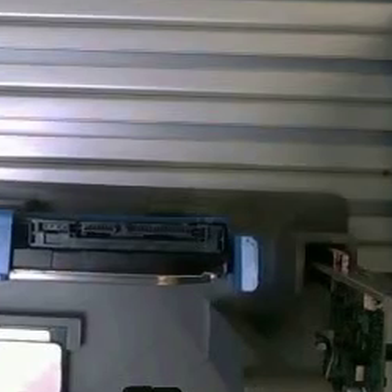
Q1. Answer this for the image: the surface at (134, 302) closer to the camera than the surface at (153, 238)?
A1. nope

Q2. Distance of the surface at (306, 228) from the lens in metres?
A2. 0.352 m

Q3. i need the depth for the square CPU chip near (24, 376)
Answer in metres.
A3. 0.313 m

Q4. Estimate how far from the lens the surface at (2, 28) is. Answer in metres.
A4. 0.331 m

Q5. What's the depth of the surface at (240, 232) in this frame in metres?
A5. 0.347 m

Q6. Depth estimate for the surface at (289, 136), please. Answer in metres.
A6. 0.352 m

